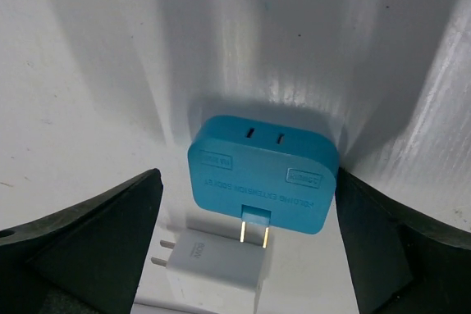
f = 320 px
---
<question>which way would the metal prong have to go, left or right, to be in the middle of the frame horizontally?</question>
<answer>right</answer>
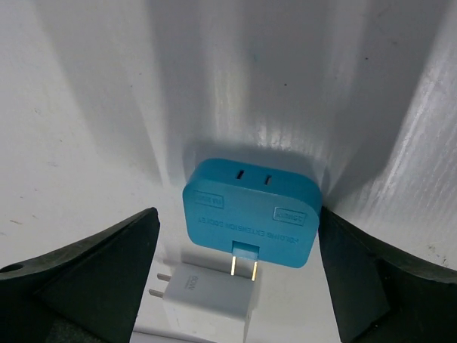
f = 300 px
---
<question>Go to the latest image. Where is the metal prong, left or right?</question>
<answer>left</answer>
